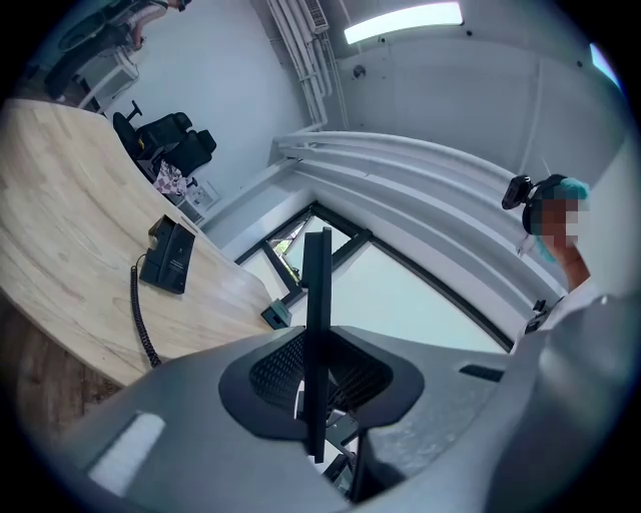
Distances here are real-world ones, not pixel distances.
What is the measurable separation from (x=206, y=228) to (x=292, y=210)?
152.1cm

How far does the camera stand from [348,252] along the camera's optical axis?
137.8 centimetres

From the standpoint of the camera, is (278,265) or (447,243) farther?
(278,265)

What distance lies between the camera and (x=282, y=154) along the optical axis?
237.9 cm

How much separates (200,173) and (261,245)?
1.507 metres

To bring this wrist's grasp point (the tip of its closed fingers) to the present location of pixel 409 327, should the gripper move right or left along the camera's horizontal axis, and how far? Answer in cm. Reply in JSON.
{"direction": "right", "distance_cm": 66.5}

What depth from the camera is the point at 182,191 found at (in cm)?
142.9

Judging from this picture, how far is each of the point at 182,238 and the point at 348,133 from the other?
139.0cm

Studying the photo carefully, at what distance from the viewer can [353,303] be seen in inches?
47.41

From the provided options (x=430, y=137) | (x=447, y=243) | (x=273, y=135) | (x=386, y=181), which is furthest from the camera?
(x=273, y=135)

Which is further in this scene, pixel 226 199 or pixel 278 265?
pixel 226 199

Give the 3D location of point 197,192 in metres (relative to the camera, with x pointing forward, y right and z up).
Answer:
(1.601, -1.594, 0.804)

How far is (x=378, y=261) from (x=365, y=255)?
130 millimetres

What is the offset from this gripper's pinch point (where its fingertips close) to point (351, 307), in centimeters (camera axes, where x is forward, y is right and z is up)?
(108.4, 25.1, -38.3)

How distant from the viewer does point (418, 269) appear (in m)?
1.143

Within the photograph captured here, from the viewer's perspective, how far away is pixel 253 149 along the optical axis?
6.740 ft

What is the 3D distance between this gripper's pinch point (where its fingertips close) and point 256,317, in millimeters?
658

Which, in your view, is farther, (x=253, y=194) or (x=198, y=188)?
(x=253, y=194)

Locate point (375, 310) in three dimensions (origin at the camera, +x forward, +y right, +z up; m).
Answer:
(1.124, 0.441, -0.445)

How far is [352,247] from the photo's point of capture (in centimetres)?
139.3

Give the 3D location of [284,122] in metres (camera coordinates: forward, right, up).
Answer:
(2.053, -0.579, 2.214)

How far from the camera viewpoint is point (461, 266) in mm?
787

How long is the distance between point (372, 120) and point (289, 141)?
1.355 metres

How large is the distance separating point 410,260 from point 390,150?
2.909 feet

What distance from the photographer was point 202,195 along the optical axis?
5.482 feet

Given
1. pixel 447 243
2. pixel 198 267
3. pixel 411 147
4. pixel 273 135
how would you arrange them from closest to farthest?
pixel 198 267
pixel 411 147
pixel 447 243
pixel 273 135

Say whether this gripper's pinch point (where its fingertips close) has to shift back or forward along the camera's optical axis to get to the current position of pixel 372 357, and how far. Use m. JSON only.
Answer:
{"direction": "back", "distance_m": 0.042}
